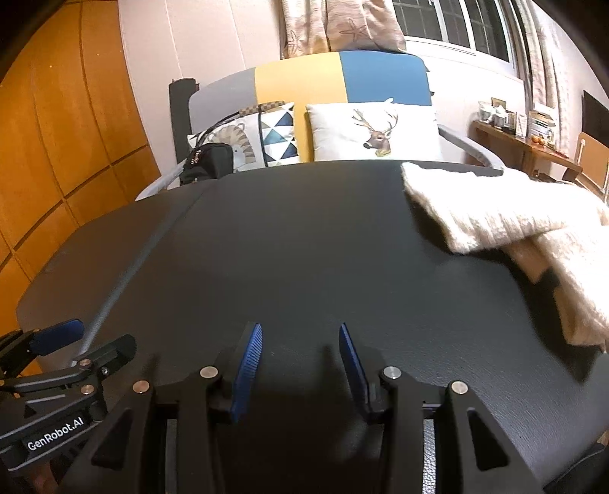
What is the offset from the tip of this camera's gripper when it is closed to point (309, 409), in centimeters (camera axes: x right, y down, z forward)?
(0.5, 5.4, 0.2)

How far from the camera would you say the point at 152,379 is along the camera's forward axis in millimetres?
159

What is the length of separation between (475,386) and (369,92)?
1.022m

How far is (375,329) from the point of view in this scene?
0.166m

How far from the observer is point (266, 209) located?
0.347m

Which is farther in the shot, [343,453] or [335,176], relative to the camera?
[335,176]

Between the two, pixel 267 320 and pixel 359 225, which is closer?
pixel 267 320

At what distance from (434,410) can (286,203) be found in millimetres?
331

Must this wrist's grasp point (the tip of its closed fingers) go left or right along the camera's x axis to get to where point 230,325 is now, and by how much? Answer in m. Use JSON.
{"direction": "left", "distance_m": 0.061}

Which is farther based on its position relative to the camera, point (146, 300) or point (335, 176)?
point (335, 176)

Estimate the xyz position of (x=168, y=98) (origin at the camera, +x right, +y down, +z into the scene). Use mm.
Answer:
(-824, -1066, 1018)

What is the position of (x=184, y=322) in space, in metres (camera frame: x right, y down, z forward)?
(-0.111, 0.054, 0.205)

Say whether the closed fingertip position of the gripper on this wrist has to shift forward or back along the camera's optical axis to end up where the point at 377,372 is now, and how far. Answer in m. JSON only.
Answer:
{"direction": "back", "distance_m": 0.053}

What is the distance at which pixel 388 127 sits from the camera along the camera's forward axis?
2.280ft

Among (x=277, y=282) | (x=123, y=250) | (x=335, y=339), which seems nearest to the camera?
(x=335, y=339)

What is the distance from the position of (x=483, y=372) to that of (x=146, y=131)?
1895 mm

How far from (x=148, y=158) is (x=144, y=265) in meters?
1.458

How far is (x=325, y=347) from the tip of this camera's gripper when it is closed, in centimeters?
4.5

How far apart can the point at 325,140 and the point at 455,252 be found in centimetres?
73.6

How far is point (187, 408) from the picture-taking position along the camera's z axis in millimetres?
57

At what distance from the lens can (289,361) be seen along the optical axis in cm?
16.0

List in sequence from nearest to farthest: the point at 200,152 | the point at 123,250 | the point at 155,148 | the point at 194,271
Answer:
the point at 194,271
the point at 123,250
the point at 200,152
the point at 155,148

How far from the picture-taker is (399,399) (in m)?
0.061

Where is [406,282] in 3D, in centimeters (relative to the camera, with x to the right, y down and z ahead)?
(9.5, 1.4, 19.4)

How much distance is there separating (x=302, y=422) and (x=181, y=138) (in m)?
1.358

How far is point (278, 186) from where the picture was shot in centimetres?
41.1

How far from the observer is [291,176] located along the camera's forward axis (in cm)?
43.8
